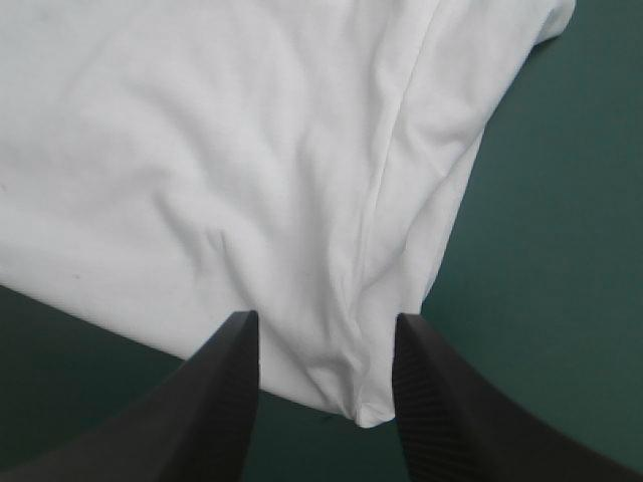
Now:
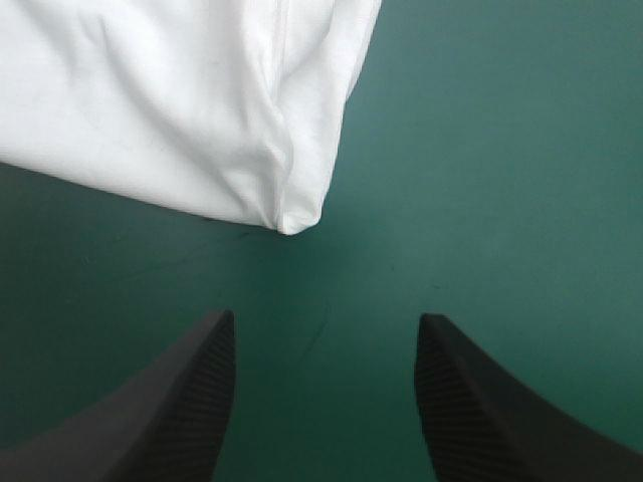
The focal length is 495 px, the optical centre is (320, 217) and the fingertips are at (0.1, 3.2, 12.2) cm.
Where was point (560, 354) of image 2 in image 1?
out of view
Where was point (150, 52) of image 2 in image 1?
[257, 260]
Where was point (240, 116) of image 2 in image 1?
[323, 326]
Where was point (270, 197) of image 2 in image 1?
[348, 394]
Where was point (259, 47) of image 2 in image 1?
[341, 270]
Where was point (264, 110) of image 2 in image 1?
[343, 326]
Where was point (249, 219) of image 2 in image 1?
[330, 409]
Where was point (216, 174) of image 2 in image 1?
[303, 368]
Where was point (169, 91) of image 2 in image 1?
[269, 295]
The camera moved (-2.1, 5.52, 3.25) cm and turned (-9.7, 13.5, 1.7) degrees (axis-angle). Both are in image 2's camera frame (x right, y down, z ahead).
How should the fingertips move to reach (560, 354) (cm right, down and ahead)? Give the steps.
Match in image 1: out of view, so can't triangulate
Depth by eye ≈ 26.3 cm
Right of the camera ≈ 12.6 cm
Down from the camera ≈ 7.2 cm
From the fingertips = (right, down, depth) − fingertips = (12.6, 7.2, 26.3) − (0.1, 3.2, 12.2) = (12.5, 4.0, 14.1) cm
Would the fingertips close on that exact spot? no
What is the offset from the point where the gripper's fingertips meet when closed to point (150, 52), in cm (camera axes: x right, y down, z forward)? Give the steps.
Match in image 1: (257, 260)
Lens distortion: small
Without the rotation = (257, 260) rotated by (9.7, -13.5, -1.7) degrees = (132, 179)
Parallax in y = 179 − 52 = 127 px
Pixels from centre = 179 − 217 = -38 px
Depth = (focal length × move down − pixels from centre × move ahead) ÷ parallax = (495 × 5.52 − (-38) × 3.25) ÷ 127 = (2732.4 − (-123.5)) ÷ 127 = 2855.9 ÷ 127 = 22.5 cm
Right of the camera = (x − centre x) × depth ÷ focal length = (150 − 320) × 22.5 ÷ 495 = -7.7 cm
Down from the camera = (y − centre y) × depth ÷ focal length = (52 − 217) × 22.5 ÷ 495 = -7.5 cm
From the fingertips = (right, down, depth) − fingertips = (-7.7, -7.5, 22.5) − (0.1, 3.2, 12.2) = (-7.8, -10.7, 10.3) cm
Would the fingertips close on that exact spot? no
